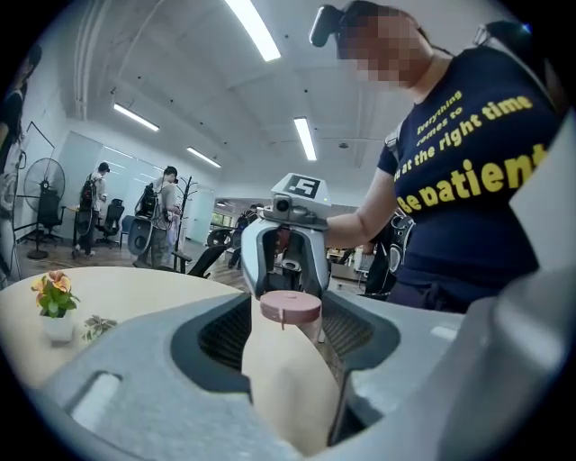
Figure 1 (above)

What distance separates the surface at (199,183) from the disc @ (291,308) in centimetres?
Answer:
549 centimetres.
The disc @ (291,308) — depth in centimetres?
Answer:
8 centimetres.
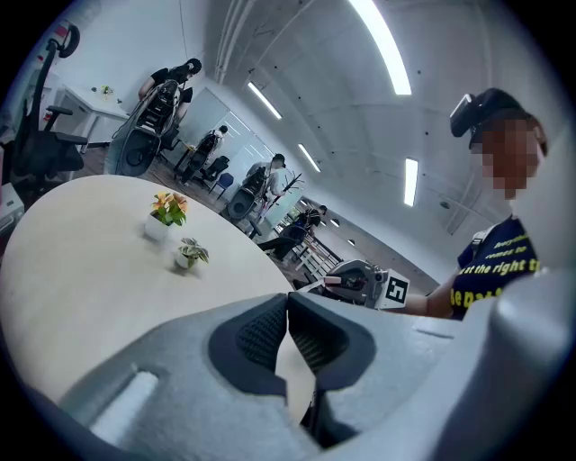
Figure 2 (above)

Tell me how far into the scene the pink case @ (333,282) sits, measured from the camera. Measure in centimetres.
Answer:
26 centimetres.
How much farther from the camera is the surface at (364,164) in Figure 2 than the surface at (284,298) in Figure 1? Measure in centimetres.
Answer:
357 centimetres.
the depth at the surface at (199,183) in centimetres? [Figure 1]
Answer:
428 centimetres.
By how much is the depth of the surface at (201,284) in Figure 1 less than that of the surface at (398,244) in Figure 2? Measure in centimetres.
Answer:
252 centimetres.
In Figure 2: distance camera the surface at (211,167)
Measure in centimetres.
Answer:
336 centimetres.
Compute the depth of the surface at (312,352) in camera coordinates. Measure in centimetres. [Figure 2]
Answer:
7 centimetres.
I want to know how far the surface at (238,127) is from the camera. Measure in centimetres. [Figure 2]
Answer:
359 centimetres.
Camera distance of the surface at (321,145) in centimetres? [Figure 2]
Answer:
414 centimetres.
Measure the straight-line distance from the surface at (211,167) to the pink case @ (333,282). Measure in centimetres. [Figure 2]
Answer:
419 centimetres.
